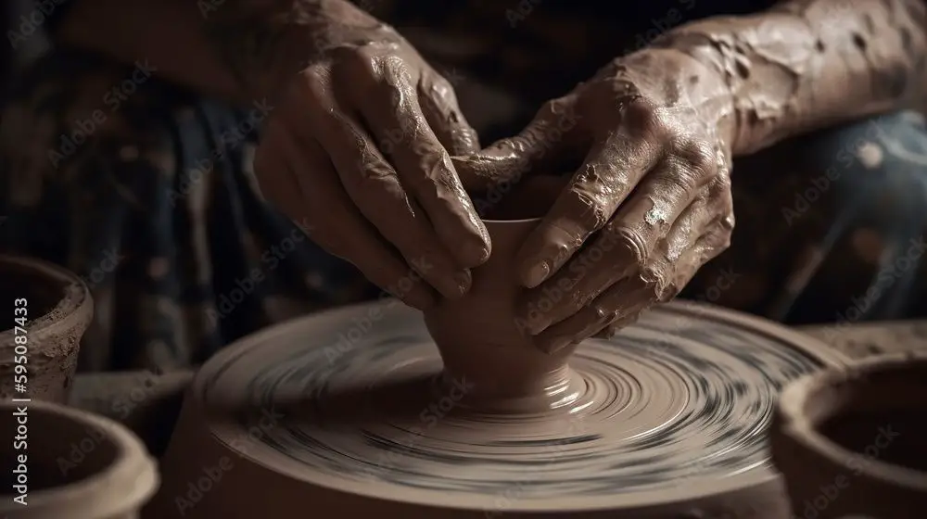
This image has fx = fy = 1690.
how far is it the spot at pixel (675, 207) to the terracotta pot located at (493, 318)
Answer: 9.6 centimeters
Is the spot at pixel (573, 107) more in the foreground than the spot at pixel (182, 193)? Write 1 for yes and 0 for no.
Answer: 1
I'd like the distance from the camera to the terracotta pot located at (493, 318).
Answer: 75.5 centimeters
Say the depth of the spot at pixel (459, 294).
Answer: 73.8 centimeters
